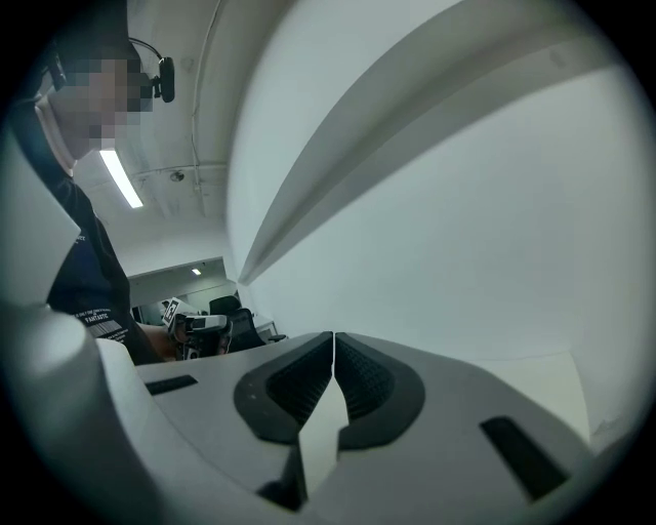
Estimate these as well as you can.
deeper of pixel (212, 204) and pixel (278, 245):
pixel (212, 204)
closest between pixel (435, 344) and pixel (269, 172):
pixel (435, 344)
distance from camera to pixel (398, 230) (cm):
39.6
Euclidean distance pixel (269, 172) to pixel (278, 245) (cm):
56.0
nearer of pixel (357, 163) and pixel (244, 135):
pixel (357, 163)
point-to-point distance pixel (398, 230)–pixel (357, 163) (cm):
25.0
